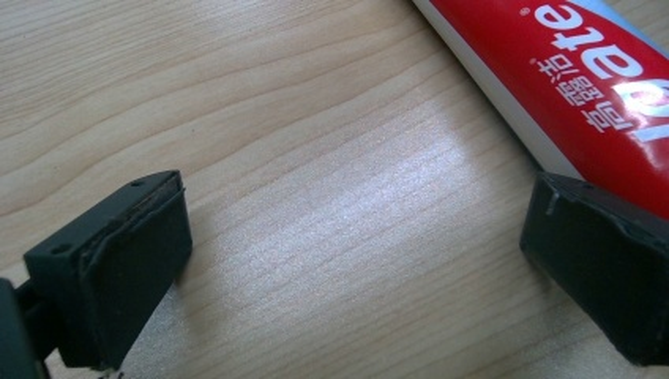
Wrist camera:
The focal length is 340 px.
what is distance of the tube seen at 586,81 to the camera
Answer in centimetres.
The camera is 8.5 centimetres from the tube seen at 586,81.
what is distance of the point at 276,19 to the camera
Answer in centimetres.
The camera is 13.1 centimetres from the point at 276,19.
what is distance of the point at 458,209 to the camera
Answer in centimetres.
The camera is 10.4 centimetres from the point at 458,209.
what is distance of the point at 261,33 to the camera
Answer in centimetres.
The camera is 12.8 centimetres from the point at 261,33.
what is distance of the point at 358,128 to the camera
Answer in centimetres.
The camera is 11.4 centimetres from the point at 358,128.
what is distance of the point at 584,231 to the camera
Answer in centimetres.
The camera is 6.5 centimetres from the point at 584,231.
